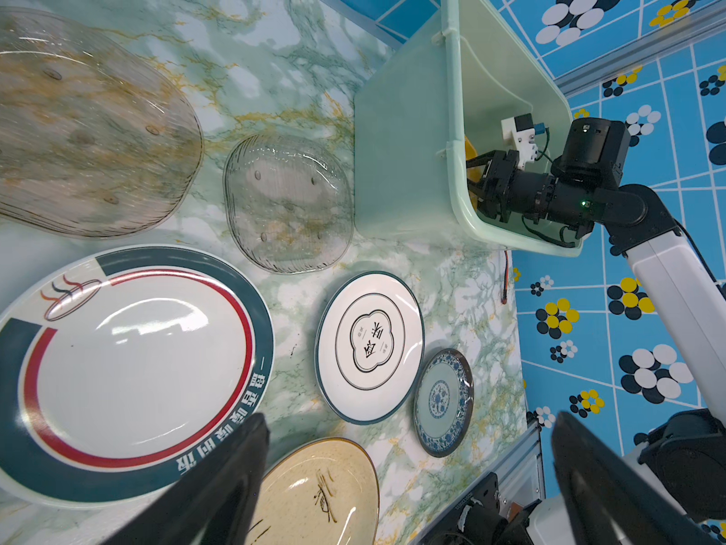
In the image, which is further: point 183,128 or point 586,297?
point 586,297

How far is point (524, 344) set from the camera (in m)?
0.74

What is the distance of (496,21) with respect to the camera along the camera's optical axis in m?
0.32

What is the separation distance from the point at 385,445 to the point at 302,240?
0.945 feet

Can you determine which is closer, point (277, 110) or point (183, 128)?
point (183, 128)

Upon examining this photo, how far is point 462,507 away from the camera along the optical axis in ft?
1.69

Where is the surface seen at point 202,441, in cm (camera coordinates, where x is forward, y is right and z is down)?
(30.2, -14.0, 14.0)

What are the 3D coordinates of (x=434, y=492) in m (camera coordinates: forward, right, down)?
(0.491, 0.118, 0.326)

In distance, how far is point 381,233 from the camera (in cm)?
38.7

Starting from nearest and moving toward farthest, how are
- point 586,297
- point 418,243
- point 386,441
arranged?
point 386,441
point 418,243
point 586,297

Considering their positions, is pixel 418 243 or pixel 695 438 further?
pixel 418 243

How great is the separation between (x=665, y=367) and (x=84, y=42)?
36.19 inches

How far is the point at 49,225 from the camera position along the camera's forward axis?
0.25 m

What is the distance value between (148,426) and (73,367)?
69 mm

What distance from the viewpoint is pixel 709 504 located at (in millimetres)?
244

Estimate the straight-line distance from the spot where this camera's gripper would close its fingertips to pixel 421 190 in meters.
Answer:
0.25

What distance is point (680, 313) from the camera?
0.887 ft

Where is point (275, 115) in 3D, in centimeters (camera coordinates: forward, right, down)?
(36.3, -9.9, -17.2)

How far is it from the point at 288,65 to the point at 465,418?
57.3 cm

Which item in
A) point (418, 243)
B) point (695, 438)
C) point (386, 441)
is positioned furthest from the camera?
point (418, 243)

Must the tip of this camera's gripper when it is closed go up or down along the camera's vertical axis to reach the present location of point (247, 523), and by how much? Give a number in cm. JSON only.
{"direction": "down", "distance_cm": 2.1}

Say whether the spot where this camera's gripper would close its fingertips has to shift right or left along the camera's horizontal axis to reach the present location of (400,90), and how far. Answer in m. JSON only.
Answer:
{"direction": "right", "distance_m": 0.031}

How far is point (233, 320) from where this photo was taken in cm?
32.4

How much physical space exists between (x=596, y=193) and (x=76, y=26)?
1.683 ft

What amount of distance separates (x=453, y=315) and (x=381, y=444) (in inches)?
9.42

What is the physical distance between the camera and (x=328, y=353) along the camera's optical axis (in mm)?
388

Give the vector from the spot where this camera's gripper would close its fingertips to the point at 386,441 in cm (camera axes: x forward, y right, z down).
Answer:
(34.2, 2.4, 17.5)
